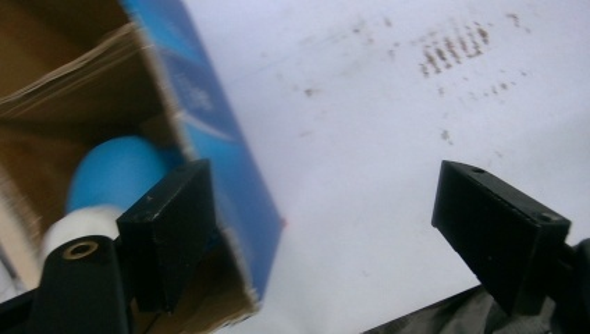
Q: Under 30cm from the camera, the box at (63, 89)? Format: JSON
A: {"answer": true}
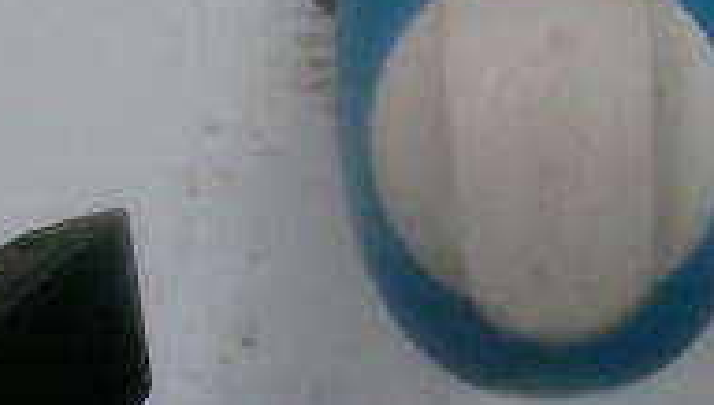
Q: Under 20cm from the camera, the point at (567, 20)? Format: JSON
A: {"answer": true}
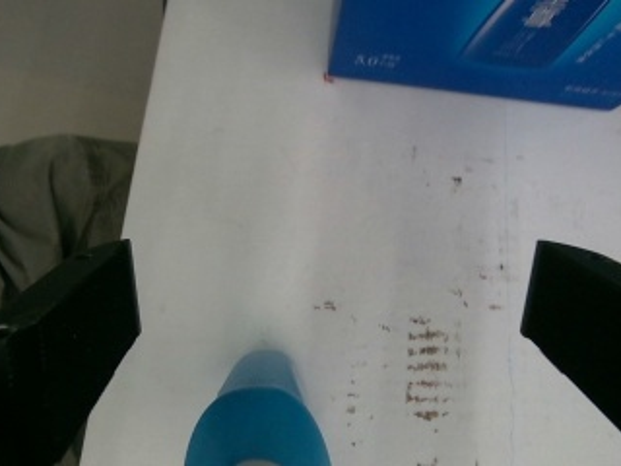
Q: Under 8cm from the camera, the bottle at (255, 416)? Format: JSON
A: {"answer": false}
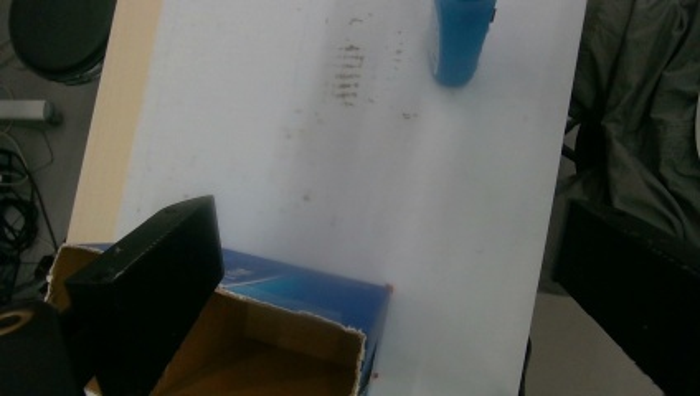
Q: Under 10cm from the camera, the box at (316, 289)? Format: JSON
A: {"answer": false}
